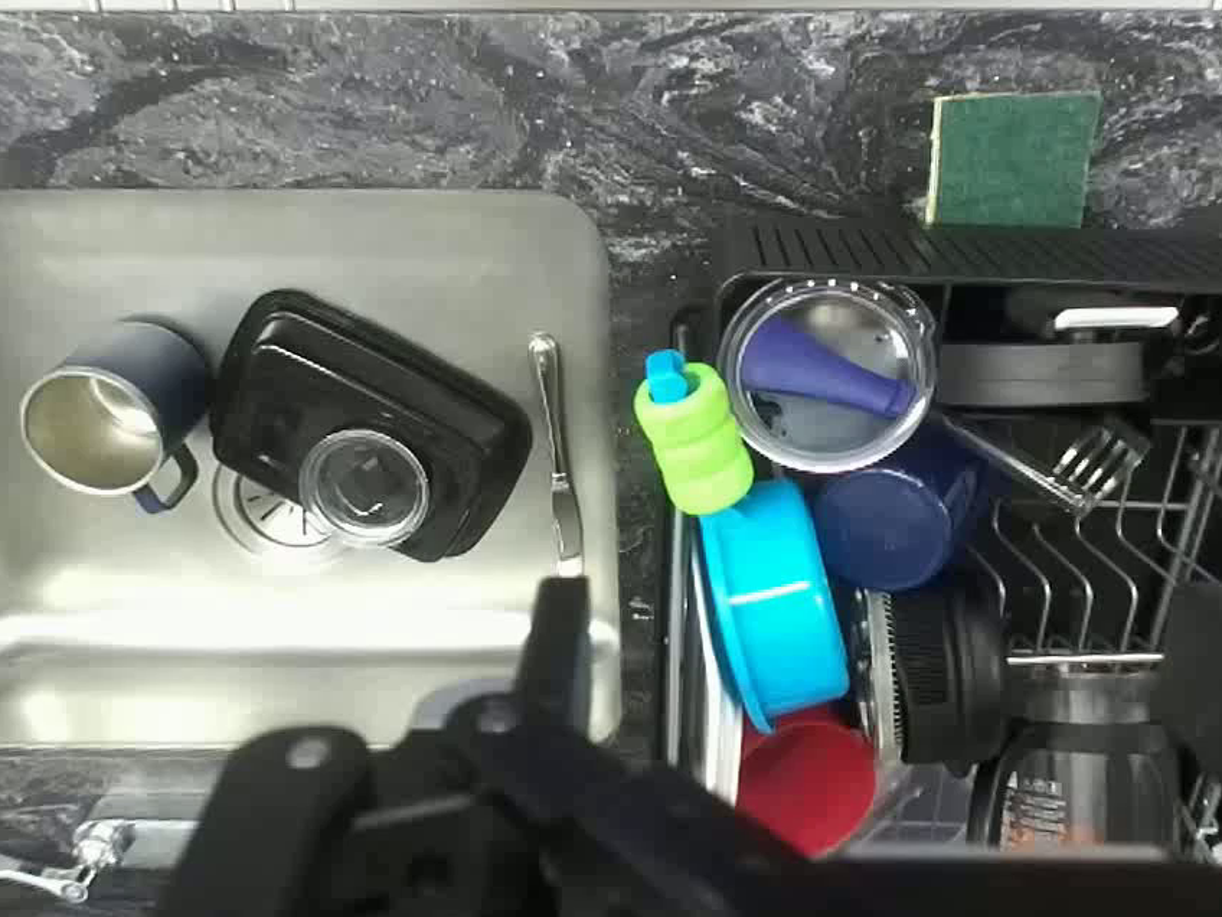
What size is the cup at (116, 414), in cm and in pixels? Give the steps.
Actual size ≈ 12.0 cm
Edges: (92, 494), (145, 322)
Size in the image = √((145 - 92)² + (494 - 322)²) = 180 px
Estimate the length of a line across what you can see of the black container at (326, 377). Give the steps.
Actual size ≈ 21.5 cm
Edges: (226, 357), (507, 498)
Size in the image = √((507 - 226)² + (498 - 357)²) = 314 px
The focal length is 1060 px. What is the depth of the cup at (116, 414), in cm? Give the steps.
Depth = focal length · actual size / size in the image = 1060 · 12.0 / 180 = 70.7 cm
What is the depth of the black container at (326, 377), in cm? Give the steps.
Depth = focal length · actual size / size in the image = 1060 · 21.5 / 314 = 72.6 cm
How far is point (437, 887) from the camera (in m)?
0.12
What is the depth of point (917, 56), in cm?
53.8
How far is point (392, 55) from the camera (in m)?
0.53
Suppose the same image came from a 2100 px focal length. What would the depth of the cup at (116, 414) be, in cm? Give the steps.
Depth = focal length · actual size / size in the image = 2100 · 12.0 / 180 = 140.0 cm
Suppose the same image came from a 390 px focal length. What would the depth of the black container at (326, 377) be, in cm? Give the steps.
Depth = focal length · actual size / size in the image = 390 · 21.5 / 314 = 26.7 cm
